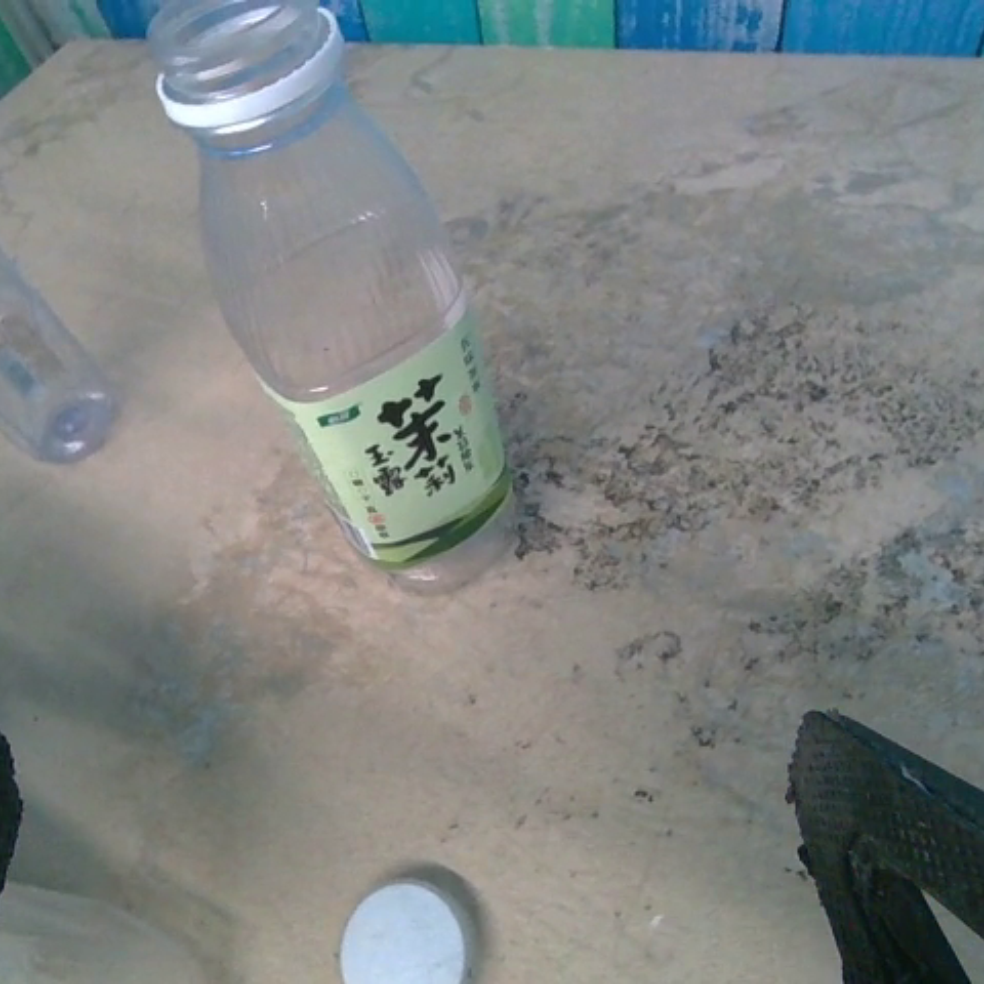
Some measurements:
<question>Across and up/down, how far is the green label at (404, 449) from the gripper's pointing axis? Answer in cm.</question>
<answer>right: 0.1 centimeters, down: 2.4 centimeters</answer>
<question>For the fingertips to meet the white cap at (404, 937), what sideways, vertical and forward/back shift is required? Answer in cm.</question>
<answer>right: 0.2 centimeters, down: 14.6 centimeters, forward: 7.2 centimeters</answer>
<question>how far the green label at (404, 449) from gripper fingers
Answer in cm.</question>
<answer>14.1 centimeters</answer>
